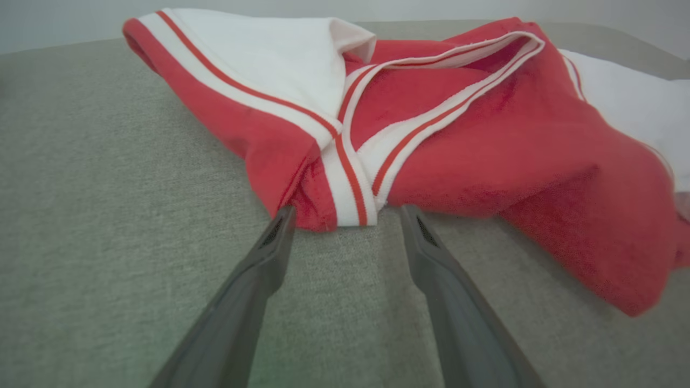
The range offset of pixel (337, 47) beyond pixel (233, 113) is 1.4 inches.
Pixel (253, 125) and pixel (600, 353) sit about 6.9 inches from each other.
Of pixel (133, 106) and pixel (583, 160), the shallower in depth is pixel (583, 160).
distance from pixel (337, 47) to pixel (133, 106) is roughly 5.3 inches
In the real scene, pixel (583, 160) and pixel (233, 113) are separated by 5.8 inches, point to point.
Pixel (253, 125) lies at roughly 4.3 inches from the camera.
